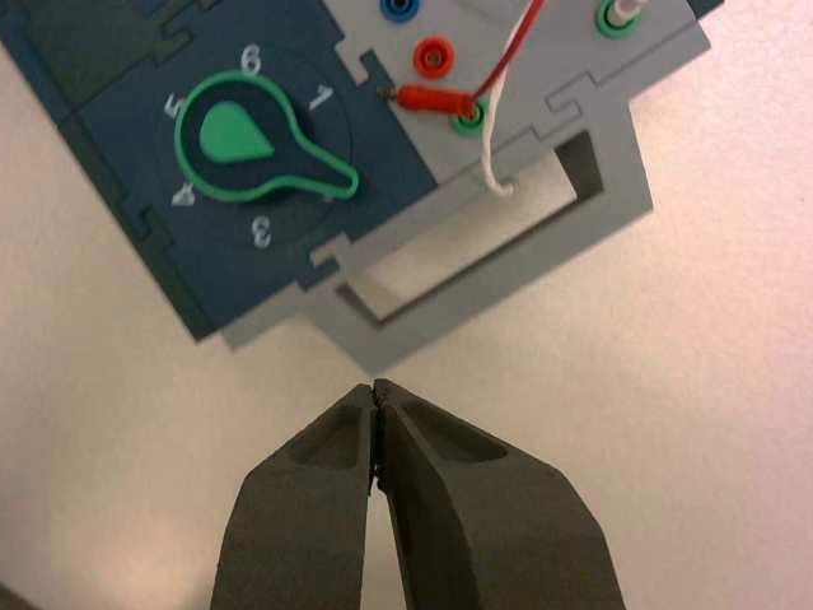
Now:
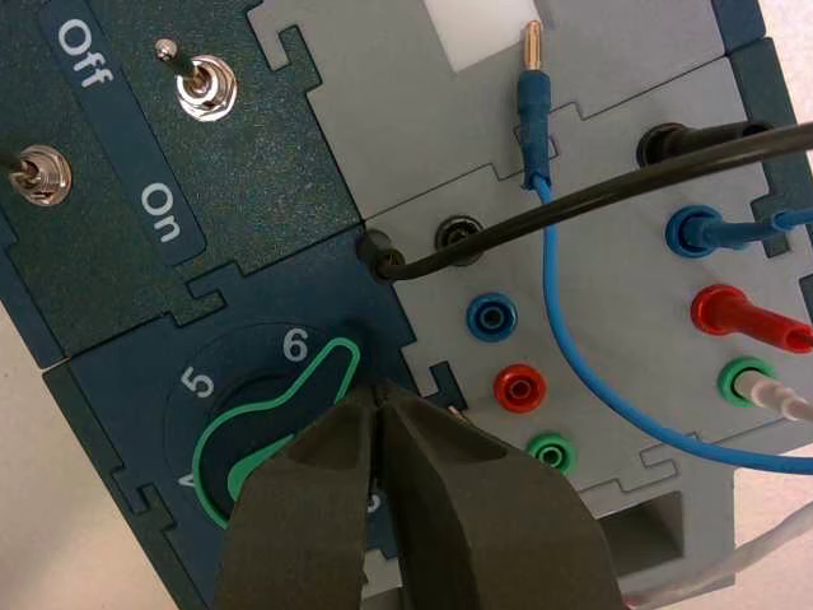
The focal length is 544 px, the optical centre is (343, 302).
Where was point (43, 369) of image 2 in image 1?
[57, 123]
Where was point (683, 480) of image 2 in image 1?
[587, 118]
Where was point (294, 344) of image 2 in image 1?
[249, 59]
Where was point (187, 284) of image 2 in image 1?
[162, 28]
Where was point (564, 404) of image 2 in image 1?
[472, 63]
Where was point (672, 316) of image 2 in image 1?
out of view
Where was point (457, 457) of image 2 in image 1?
on the gripper
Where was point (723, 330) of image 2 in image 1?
out of view
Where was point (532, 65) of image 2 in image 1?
out of view
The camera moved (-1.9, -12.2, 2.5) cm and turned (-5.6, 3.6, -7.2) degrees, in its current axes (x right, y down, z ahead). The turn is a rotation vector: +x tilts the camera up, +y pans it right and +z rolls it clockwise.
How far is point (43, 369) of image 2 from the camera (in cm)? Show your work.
In image 1: (57, 123)
Lens distortion: small
Corrected for the turn = (57, 123) rotated by (5.6, -3.6, 7.2) degrees = (29, 14)
Parallax in y = 14 − 369 = -355 px
Pixels from centre = 14 − 302 = -288 px
Depth = (focal length × move down − pixels from centre × move ahead) / parallax = (544 × (-12.2) − (-288) × 2.5) / (-355) = (-6636.8 − (-720)) / (-355) = -5916.8 / (-355) = 16.7 cm
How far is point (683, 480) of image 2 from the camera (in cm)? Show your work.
In image 1: (587, 118)
Lens distortion: small
Corrected for the turn = (587, 118) rotated by (5.6, -3.6, 7.2) degrees = (579, 93)
Parallax in y = 93 − 480 = -387 px
Pixels from centre = 93 − 302 = -209 px
Depth = (focal length × move down − pixels from centre × move ahead) / parallax = (544 × (-12.2) − (-209) × 2.5) / (-387) = (-6636.8 − (-522.5)) / (-387) = -6114.3 / (-387) = 15.8 cm
